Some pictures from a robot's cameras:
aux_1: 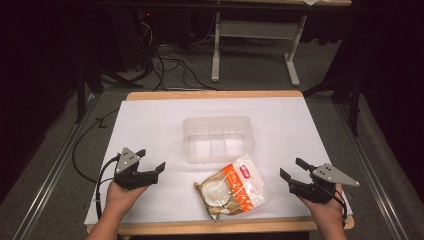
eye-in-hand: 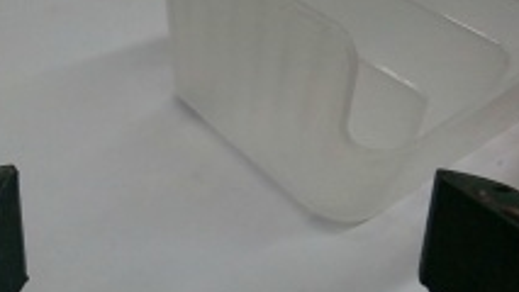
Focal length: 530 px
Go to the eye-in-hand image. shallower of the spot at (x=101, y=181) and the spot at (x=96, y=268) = The spot at (x=96, y=268)
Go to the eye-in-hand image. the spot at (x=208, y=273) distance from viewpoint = 208 mm
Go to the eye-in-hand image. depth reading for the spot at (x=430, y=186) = 261 mm
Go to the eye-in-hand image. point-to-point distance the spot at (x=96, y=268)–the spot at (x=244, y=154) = 94 mm
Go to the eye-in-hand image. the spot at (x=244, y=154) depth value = 262 mm
